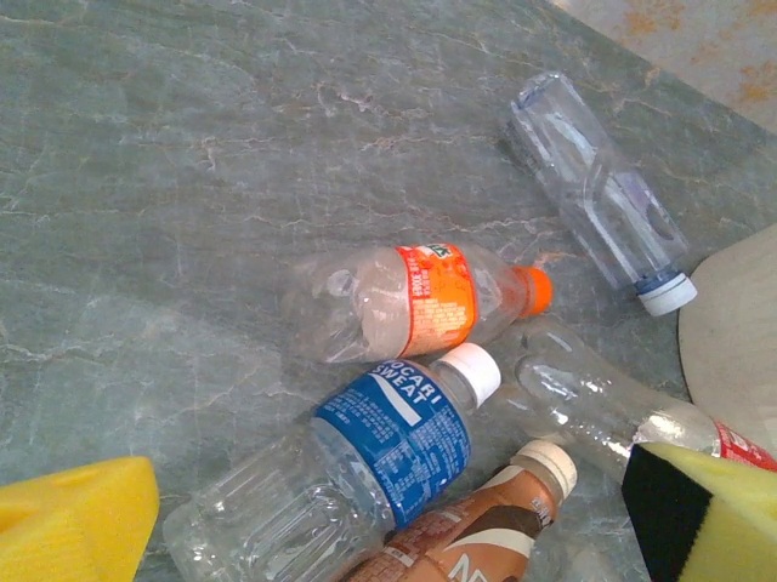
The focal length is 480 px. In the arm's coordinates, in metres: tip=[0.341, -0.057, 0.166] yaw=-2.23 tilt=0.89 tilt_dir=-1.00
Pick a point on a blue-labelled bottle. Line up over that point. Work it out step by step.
Blue-labelled bottle: pixel (311, 506)
Going straight down, the gripper lands at: (288, 474)
Error right in the image ≈ 0.008 m
Error up in the image ≈ -0.012 m
Image right, in the arm's axes = (cos(yaw), sin(yaw)) = (cos(-2.23), sin(-2.23)) = (-0.612, -0.790)
Image up, in the arm's axes = (-sin(yaw), cos(yaw)) = (0.790, -0.612)
Move = error right × image right + error up × image up = 0.008 × (-0.612, -0.790) + (-0.012) × (0.790, -0.612) = (-0.014, 0.001) m
Target = tip + move = (0.341, -0.057) + (-0.014, 0.001) = (0.327, -0.056) m
Length of the move = √((-0.014)² + 0.001²) = 0.014 m
Lined up before moving (within 0.02 m)? 0.014 < 0.02, so yes
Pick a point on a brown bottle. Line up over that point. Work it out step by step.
Brown bottle: pixel (476, 540)
Going straight down, the gripper lands at: (288, 474)
Error right in the image ≈ 0.082 m
Error up in the image ≈ -0.028 m
Image right, in the arm's axes = (cos(yaw), sin(yaw)) = (cos(-2.23), sin(-2.23)) = (-0.612, -0.790)
Image up, in the arm's axes = (-sin(yaw), cos(yaw)) = (0.790, -0.612)
Move = error right × image right + error up × image up = 0.082 × (-0.612, -0.790) + (-0.028) × (0.790, -0.612) = (-0.072, -0.048) m
Target = tip + move = (0.341, -0.057) + (-0.072, -0.048) = (0.269, -0.105) m
Length of the move = √((-0.072)² + (-0.048)²) = 0.087 m
Lined up before moving (within 0.02 m)? 0.087 ≥ 0.02, so no
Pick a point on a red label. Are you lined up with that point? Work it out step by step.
Red label: pixel (737, 449)
Going straight down, the gripper lands at: (288, 474)
Error right in the image ≈ 0.238 m
Error up in the image ≈ 0.011 m
Image right, in the arm's axes = (cos(yaw), sin(yaw)) = (cos(-2.23), sin(-2.23)) = (-0.612, -0.790)
Image up, in the arm's axes = (-sin(yaw), cos(yaw)) = (0.790, -0.612)
Move = error right × image right + error up × image up = 0.238 × (-0.612, -0.790) + 0.011 × (0.790, -0.612) = (-0.137, -0.195) m
Target = tip + move = (0.341, -0.057) + (-0.137, -0.195) = (0.204, -0.252) m
Length of the move = √((-0.137)² + (-0.195)²) = 0.238 m
Lined up (within 0.02 m)? 0.238 ≥ 0.02, so no
